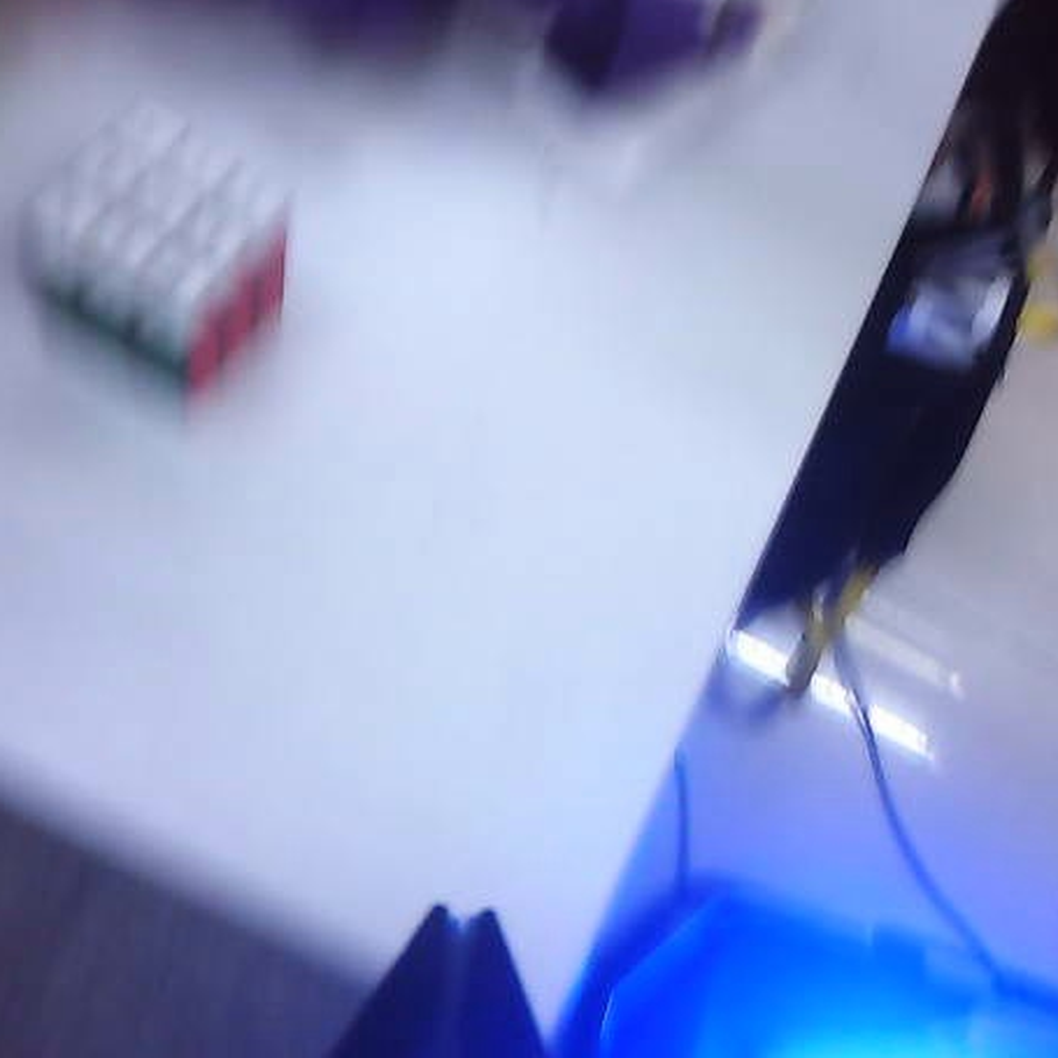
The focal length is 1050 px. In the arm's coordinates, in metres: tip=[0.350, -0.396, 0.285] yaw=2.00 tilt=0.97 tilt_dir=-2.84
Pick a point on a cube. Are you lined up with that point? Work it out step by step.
Cube: at (154, 238)
Going straight down, the gripper lands at: (364, 989)
Gap right in the image ~ -0.087 m
Gap up in the image ~ 0.208 m
Image right, in the arm's axes = (cos(yaw), sin(yaw)) = (cos(2.00), sin(2.00)) = (-0.416, 0.909)
Image up, in the arm's axes = (-sin(yaw), cos(yaw)) = (-0.909, -0.416)
Move = gap right * image right + gap up * image up = -0.087 * (-0.416, 0.909) + 0.208 * (-0.909, -0.416) = (-0.153, -0.166) m
Goal = tip + move = (0.350, -0.396) + (-0.153, -0.166) = (0.197, -0.562) m
Distance to move = sqrt((-0.153)**2 + (-0.166)**2) = 0.226 m
Lined up (within 0.02 m)? 0.226 >= 0.02, so no
